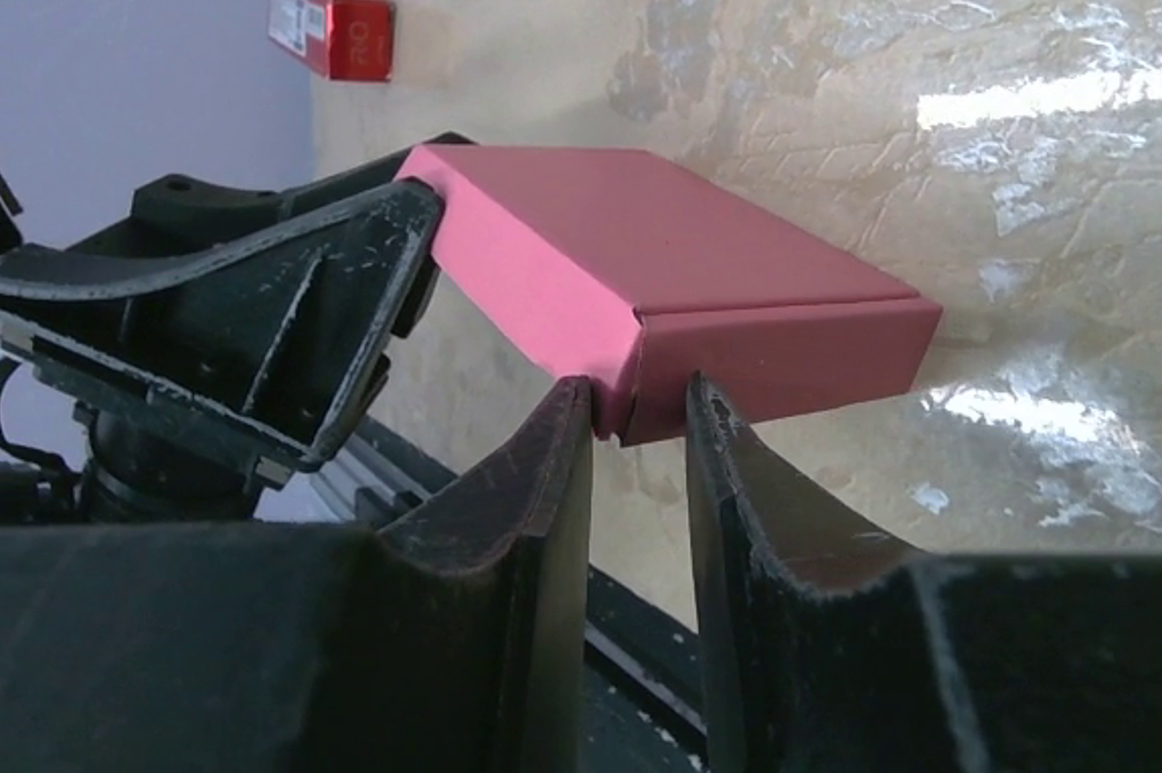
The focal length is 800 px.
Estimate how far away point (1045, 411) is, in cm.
16.1
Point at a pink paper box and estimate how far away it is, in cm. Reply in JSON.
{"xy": [630, 276], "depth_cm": 15.3}
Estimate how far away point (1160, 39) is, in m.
0.14
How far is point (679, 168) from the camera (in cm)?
25.1
